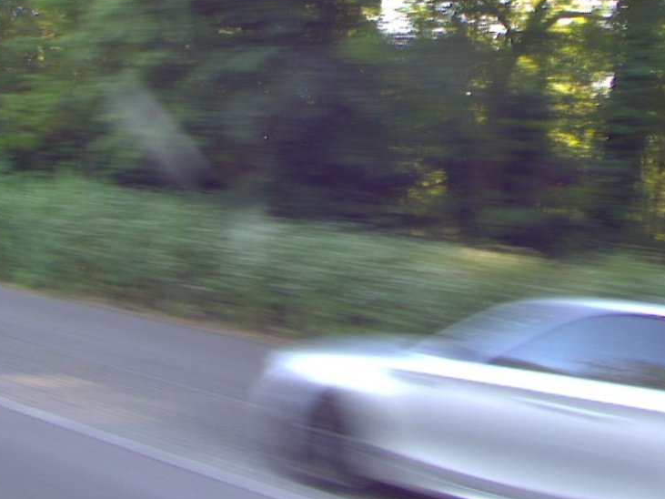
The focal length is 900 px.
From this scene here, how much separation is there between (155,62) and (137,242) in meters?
2.48

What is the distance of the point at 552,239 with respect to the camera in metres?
13.4

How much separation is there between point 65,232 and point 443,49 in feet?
22.6

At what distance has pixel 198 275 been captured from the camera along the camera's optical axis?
12.1 metres

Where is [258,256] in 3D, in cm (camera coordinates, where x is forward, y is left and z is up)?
(1142, 93, -8)

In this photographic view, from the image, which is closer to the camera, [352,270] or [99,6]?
[352,270]

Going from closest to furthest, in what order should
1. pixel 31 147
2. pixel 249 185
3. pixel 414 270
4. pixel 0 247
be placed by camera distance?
pixel 414 270 → pixel 249 185 → pixel 0 247 → pixel 31 147

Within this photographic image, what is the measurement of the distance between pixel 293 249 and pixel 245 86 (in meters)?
2.33

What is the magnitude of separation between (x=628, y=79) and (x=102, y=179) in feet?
43.9

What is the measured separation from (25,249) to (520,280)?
797 centimetres

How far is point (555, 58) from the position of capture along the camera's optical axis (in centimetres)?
924

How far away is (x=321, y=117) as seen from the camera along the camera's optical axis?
1144 centimetres

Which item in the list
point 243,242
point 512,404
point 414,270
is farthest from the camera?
point 243,242

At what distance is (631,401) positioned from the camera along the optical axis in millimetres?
4504

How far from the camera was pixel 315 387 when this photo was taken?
5.61 m

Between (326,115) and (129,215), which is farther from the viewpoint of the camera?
(129,215)

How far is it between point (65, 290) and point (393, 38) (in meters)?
6.33

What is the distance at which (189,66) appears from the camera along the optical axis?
12397 mm

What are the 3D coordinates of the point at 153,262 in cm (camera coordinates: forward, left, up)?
(1237, 246, -17)

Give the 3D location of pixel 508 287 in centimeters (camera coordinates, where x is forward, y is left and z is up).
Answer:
(998, -197, -41)

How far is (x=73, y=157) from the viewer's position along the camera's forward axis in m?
18.1

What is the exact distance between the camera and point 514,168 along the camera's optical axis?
1454 centimetres

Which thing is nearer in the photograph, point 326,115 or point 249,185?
point 326,115
